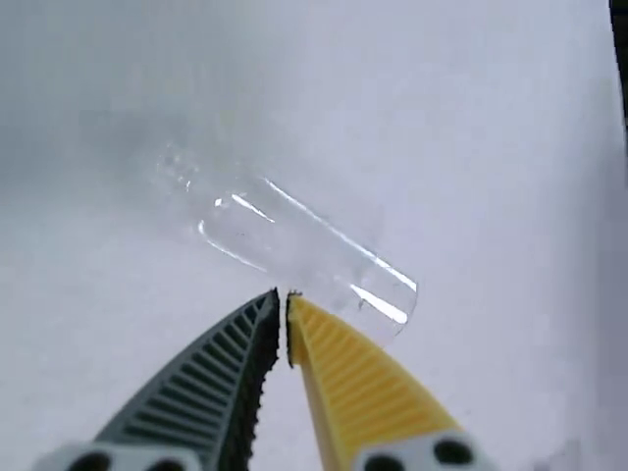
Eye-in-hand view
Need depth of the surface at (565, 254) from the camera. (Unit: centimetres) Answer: Along the camera's viewing axis, the surface at (565, 254) is 30.9 cm out.
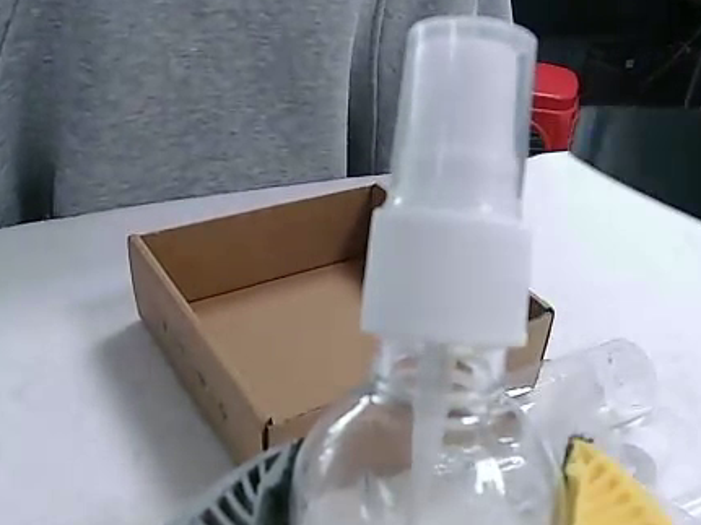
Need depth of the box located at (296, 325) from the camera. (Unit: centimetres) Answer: Along the camera's viewing axis, the box located at (296, 325) is 40.9 cm out.
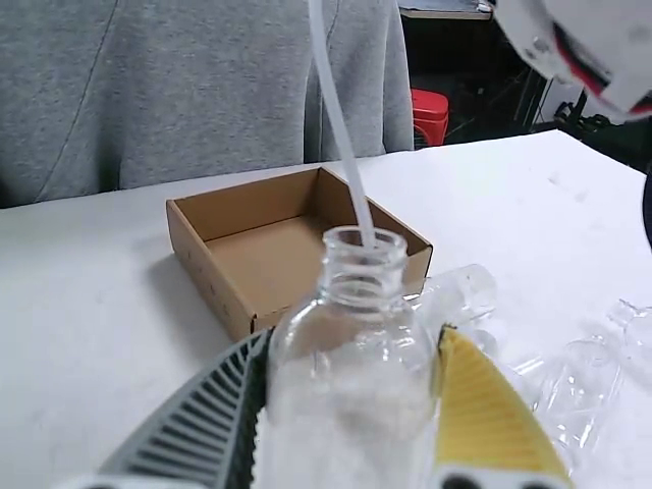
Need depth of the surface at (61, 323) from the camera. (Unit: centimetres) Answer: Along the camera's viewing axis, the surface at (61, 323) is 33.2 cm out.
